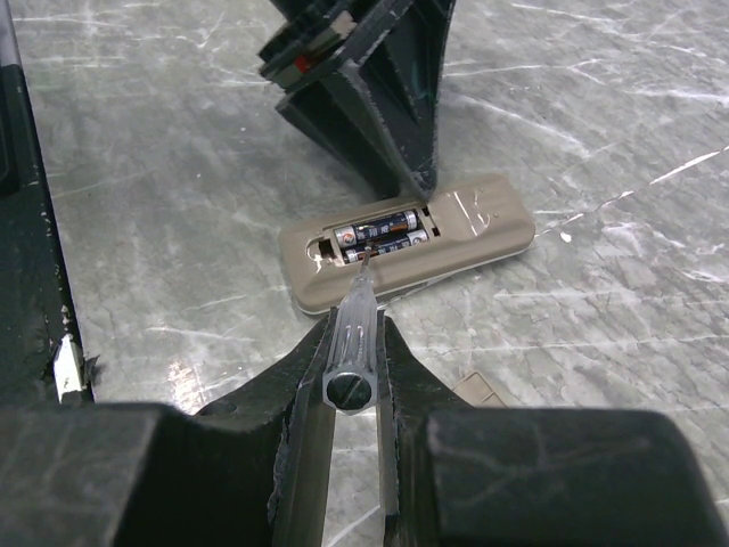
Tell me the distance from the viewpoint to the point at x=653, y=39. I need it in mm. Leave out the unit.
353
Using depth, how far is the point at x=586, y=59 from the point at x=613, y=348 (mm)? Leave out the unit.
232
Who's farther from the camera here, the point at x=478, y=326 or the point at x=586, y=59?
point at x=586, y=59
